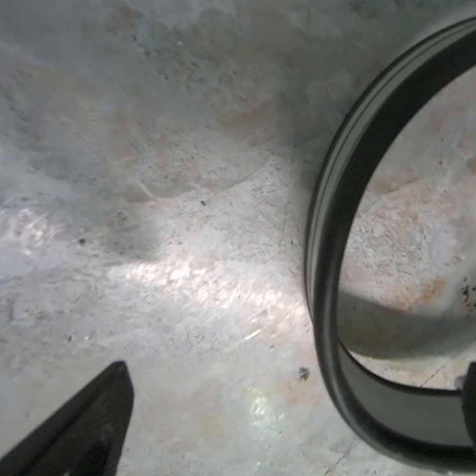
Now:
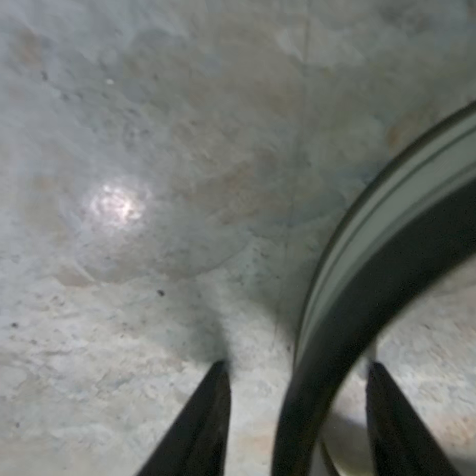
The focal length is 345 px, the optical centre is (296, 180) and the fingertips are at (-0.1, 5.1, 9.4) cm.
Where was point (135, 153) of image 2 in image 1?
[193, 94]
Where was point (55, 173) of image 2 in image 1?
[133, 110]
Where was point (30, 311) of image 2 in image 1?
[97, 226]
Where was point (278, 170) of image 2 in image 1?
[288, 106]
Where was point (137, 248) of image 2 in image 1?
[188, 167]
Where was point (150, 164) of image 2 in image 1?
[203, 103]
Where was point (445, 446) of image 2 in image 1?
[397, 311]
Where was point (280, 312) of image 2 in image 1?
[287, 213]
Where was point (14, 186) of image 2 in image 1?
[99, 121]
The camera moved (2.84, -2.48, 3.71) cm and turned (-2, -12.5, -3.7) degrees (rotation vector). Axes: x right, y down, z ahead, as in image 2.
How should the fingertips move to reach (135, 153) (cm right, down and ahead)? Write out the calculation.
Match in image 1: (193, 94)
Lens distortion: small
Without the rotation = (193, 94) rotated by (2, 12.5, 3.7) degrees = (276, 81)
Parallax in x = 276 - 135 = 141 px
Pixels from centre = 276 - 296 = -20 px
Depth = (focal length * move right - pixels from centre * move ahead) / parallax = (345 * 2.84 - (-20) * 3.71) / 141 = (979.8 - (-74.2)) / 141 = 1054 / 141 = 7.5 cm
Right of the camera = (x - centre x) * depth / focal length = (135 - 296) * 7.5 / 345 = -3.5 cm
Down from the camera = (y - centre y) * depth / focal length = (153 - 180) * 7.5 / 345 = -0.6 cm
Offset = (right, down, depth) - fingertips = (-3.5, -0.6, 7.5) - (-0.1, 5.1, 9.4) = (-3.4, -5.7, -1.9) cm
Between the fingers? no
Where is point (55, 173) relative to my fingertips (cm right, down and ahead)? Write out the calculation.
Match in image 1: (133, 110)
Lens distortion: small
Without the rotation = (133, 110) rotated by (2, 12.5, 3.7) degrees = (222, 95)
Parallax in x = 222 - 55 = 167 px
Pixels from centre = 222 - 296 = -74 px
Depth = (focal length * move right - pixels from centre * move ahead) / parallax = (345 * 2.84 - (-74) * 3.71) / 167 = (979.8 - (-274.54)) / 167 = 1254.34 / 167 = 7.5 cm
Right of the camera = (x - centre x) * depth / focal length = (55 - 296) * 7.5 / 345 = -5.2 cm
Down from the camera = (y - centre y) * depth / focal length = (173 - 180) * 7.5 / 345 = -0.2 cm
Offset = (right, down, depth) - fingertips = (-5.2, -0.2, 7.5) - (-0.1, 5.1, 9.4) = (-5.1, -5.3, -1.9) cm
Between the fingers? no
